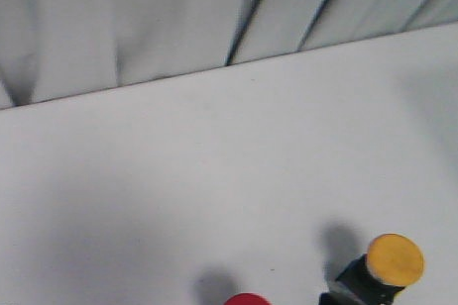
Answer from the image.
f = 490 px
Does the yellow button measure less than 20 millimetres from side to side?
Nope.

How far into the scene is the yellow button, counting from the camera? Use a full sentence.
In camera coordinates, the yellow button has a depth of 333 millimetres.

